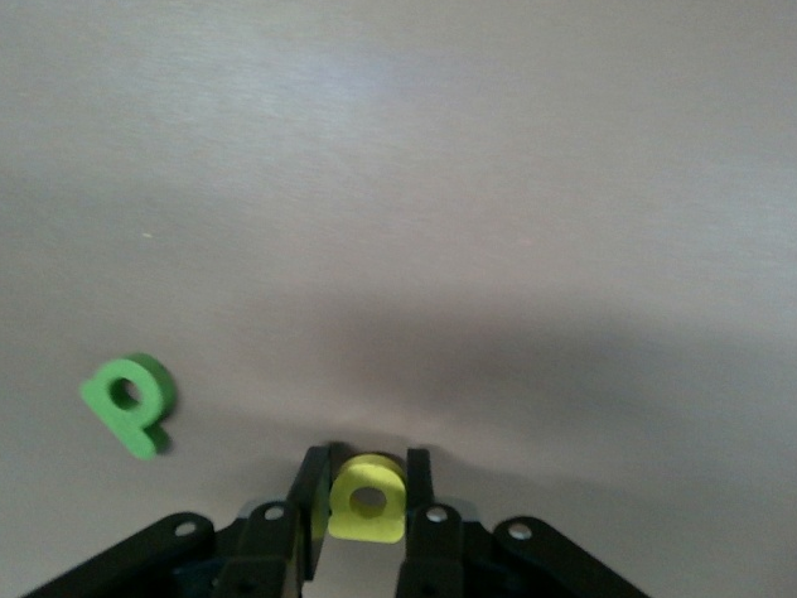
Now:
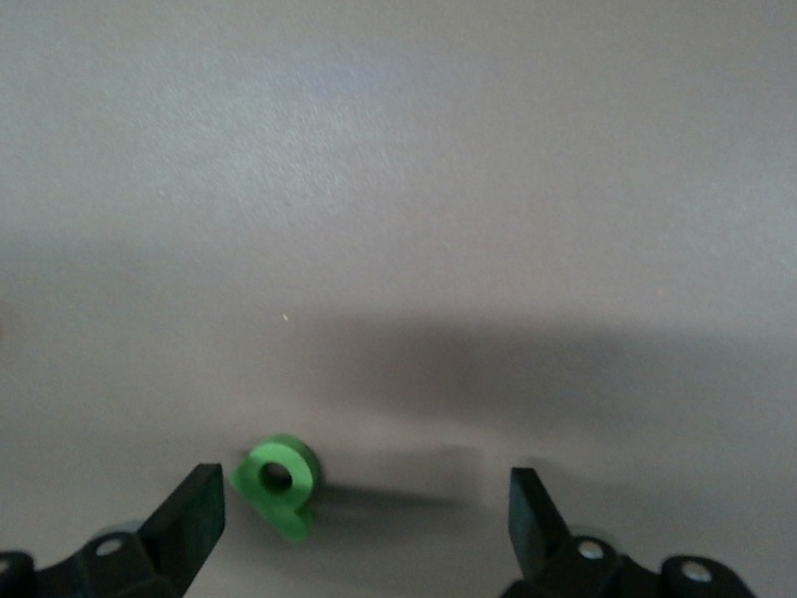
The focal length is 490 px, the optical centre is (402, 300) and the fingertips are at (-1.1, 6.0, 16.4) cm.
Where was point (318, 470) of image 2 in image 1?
[173, 395]
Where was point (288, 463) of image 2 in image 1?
[138, 381]
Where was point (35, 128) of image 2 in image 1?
out of view
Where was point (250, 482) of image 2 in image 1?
[98, 393]
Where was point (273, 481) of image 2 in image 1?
[126, 397]
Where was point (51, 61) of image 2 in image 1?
out of view
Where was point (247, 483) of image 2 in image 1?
[95, 393]
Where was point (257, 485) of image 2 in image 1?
[106, 396]
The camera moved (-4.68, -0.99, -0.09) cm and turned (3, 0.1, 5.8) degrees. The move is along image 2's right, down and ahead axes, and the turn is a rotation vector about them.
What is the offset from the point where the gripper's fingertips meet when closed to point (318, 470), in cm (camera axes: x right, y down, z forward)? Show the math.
In image 1: (173, 395)
Lens distortion: small
Without the rotation = (173, 395) rotated by (-3, -0.1, -5.8) degrees = (181, 445)
Disparity in x = 181 − 318 = -137 px
Pixels from centre = 181 − 402 = -221 px
Depth = (focal length × move right − pixels from centre × move ahead) / disparity = (490 × (-4.68) − (-221) × (-0.09)) / (-137) = (-2293.2 − 19.89) / (-137) = -2313.09 / (-137) = 16.9 cm
Right of the camera = (x − centre x) × depth / focal length = (318 − 402) × 16.9 / 490 = -2.9 cm
Down from the camera = (y − centre y) × depth / focal length = (470 − 300) × 16.9 / 490 = 5.9 cm
From the fingertips = (right, down, depth) − fingertips = (-2.9, 5.9, 16.9) − (-1.1, 6.0, 16.4) = (-1.8, -0.1, 0.5) cm
Would closing now pinch that exact spot? maybe
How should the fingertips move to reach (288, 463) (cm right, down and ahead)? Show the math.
In image 1: (138, 381)
Lens distortion: small
Without the rotation = (138, 381) rotated by (-3, -0.1, -5.8) degrees = (145, 434)
Disparity in x = 145 − 288 = -143 px
Pixels from centre = 145 − 402 = -257 px
Depth = (focal length × move right − pixels from centre × move ahead) / disparity = (490 × (-4.68) − (-257) × (-0.09)) / (-143) = (-2293.2 − 23.13) / (-143) = -2316.33 / (-143) = 16.2 cm
Right of the camera = (x − centre x) × depth / focal length = (288 − 402) × 16.2 / 490 = -3.8 cm
Down from the camera = (y − centre y) × depth / focal length = (463 − 300) × 16.2 / 490 = 5.4 cm
From the fingertips = (right, down, depth) − fingertips = (-3.8, 5.4, 16.2) − (-1.1, 6.0, 16.4) = (-2.7, -0.6, -0.2) cm
Would closing now pinch that exact spot? maybe
